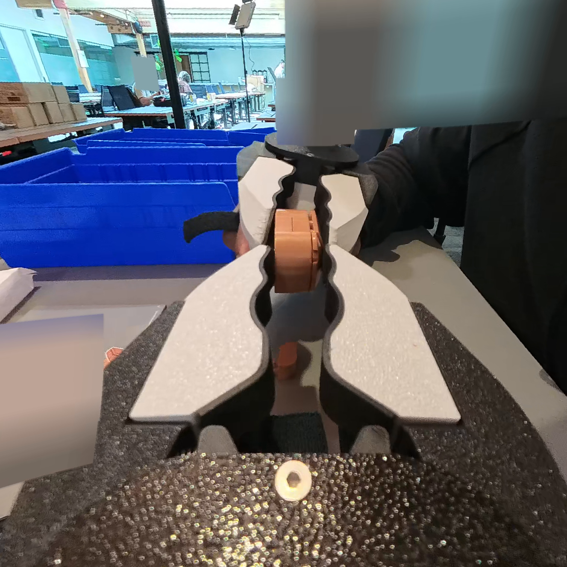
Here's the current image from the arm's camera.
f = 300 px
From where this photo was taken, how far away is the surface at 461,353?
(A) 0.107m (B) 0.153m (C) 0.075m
(C) 0.075m
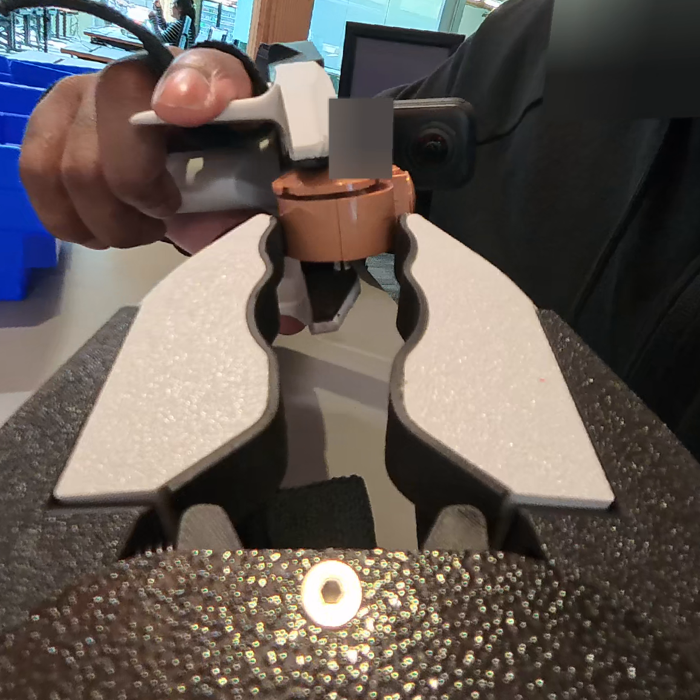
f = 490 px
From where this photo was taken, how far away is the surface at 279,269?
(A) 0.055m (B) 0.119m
(B) 0.119m
